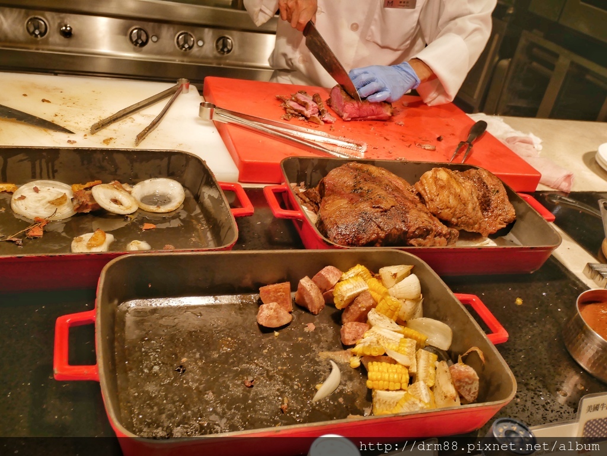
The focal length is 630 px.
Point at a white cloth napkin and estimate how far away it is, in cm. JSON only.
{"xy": [527, 151], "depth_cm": 121.9}
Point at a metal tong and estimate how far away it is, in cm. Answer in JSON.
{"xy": [286, 131], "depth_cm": 106.2}
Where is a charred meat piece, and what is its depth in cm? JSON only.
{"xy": [376, 210], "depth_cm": 87.2}
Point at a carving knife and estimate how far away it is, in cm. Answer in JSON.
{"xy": [328, 59], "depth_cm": 117.1}
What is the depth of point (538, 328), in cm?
85.0
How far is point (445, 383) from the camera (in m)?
0.715
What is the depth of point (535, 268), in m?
0.925
